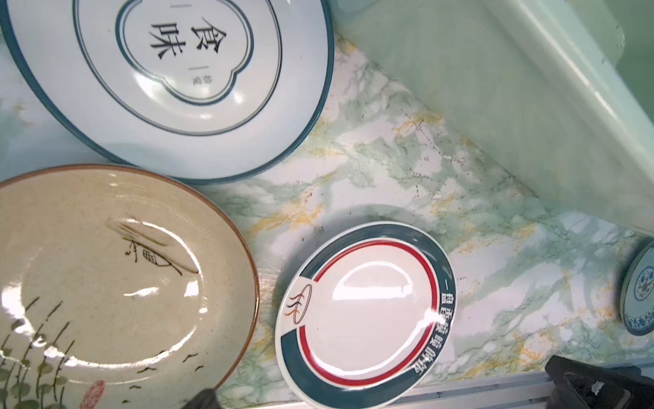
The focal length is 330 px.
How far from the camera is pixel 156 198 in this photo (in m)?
0.242

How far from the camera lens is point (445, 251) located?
339 millimetres

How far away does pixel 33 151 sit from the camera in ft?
0.787

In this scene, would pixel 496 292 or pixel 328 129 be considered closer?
pixel 328 129

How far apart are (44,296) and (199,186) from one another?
0.376 ft

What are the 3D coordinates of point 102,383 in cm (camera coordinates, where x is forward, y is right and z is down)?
(26.2, -15.8, 12.1)

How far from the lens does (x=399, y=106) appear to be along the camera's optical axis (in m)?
0.296

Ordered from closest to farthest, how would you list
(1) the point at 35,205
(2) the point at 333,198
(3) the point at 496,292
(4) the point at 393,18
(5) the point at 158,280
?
(4) the point at 393,18 → (1) the point at 35,205 → (5) the point at 158,280 → (2) the point at 333,198 → (3) the point at 496,292

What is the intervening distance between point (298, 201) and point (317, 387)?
0.168 m

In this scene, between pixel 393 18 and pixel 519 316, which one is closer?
pixel 393 18

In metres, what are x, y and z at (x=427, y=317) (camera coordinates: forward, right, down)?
(0.342, 0.109, 0.114)

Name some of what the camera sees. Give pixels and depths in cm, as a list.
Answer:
- blue-rimmed white plate [163,53]: 24.5 cm
- blue-white patterned plate [651,287]: 45.4 cm

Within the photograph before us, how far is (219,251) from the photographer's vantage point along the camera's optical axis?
0.866 feet

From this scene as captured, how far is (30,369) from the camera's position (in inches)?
9.83

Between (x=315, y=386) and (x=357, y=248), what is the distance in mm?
131

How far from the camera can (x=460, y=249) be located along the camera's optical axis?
34.4 cm

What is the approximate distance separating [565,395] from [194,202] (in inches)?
8.88

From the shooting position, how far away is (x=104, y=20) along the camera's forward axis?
0.235m
